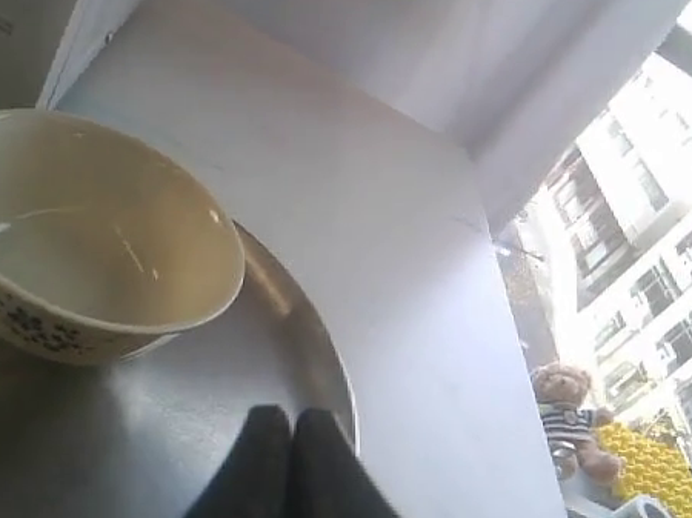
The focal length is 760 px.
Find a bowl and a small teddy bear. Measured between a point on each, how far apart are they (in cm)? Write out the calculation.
Bowl: at (89, 249), depth ≈ 37.0 cm
Small teddy bear: at (562, 388), depth ≈ 176.9 cm
Difference in the image plane ≈ 78.2 cm
Depth difference = 176.9 - 37.0 = 139.9 cm
Straight-line distance = √(difference in the image plane² + depth difference²) = √(78.2² + 139.9²) = 160.3 cm
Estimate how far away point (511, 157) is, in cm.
81.9
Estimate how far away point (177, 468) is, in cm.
31.1
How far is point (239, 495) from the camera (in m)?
0.088
